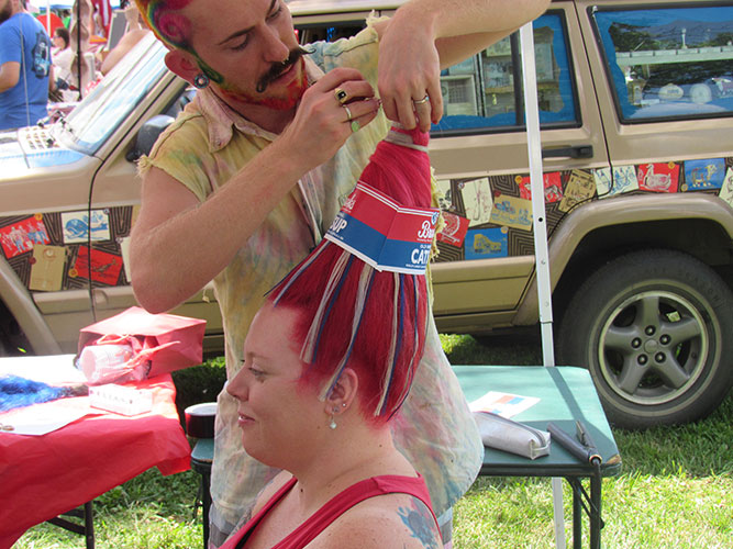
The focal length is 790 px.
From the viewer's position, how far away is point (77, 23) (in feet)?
27.1

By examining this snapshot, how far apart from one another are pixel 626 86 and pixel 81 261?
278 centimetres

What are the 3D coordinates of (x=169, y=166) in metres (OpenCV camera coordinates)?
(-0.31, -0.17, 1.26)

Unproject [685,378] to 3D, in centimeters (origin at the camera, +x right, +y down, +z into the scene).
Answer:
(159, 52, 395)

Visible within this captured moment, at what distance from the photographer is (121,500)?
3594mm

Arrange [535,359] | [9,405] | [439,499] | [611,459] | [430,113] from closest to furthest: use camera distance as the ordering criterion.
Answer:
[430,113]
[439,499]
[611,459]
[9,405]
[535,359]

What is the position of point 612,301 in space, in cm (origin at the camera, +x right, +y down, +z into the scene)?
(121, 13, 389)

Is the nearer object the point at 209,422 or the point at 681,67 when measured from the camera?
the point at 209,422

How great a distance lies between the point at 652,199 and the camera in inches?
149

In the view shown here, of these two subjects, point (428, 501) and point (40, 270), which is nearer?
point (428, 501)

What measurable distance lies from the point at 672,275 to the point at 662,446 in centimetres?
84

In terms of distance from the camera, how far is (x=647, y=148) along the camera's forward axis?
12.6 ft

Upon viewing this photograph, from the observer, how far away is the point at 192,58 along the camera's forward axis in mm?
1252

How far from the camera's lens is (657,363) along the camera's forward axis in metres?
3.92

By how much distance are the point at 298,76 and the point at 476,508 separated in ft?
8.32

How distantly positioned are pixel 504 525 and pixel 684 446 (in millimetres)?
1164

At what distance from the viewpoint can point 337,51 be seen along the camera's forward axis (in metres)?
1.41

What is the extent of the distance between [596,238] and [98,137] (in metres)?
2.52

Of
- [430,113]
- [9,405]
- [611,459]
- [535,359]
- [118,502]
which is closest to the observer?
[430,113]

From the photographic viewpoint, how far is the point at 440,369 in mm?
1442

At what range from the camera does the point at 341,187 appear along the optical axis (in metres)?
1.38

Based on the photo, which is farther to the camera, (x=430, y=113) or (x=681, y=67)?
(x=681, y=67)

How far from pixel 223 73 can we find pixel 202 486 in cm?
136
